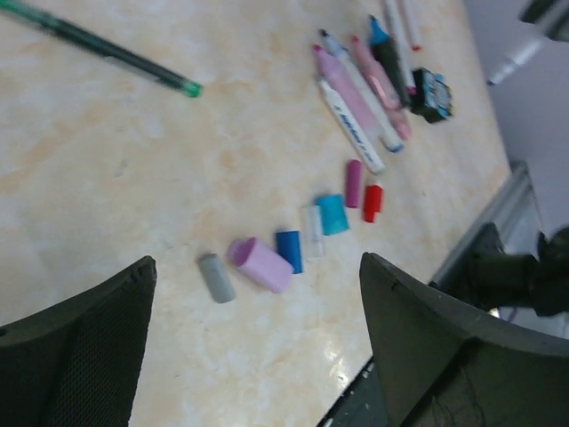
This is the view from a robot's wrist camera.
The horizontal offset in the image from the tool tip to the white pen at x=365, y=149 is 9.6 cm right.
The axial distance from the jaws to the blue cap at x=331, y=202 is 12.5 cm.
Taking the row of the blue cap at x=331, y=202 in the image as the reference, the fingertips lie below it.
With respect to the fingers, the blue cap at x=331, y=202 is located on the right.
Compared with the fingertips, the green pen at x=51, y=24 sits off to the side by 10.7 cm left.
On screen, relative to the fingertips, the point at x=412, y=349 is lower.
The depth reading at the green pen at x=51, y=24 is 19.4 cm.
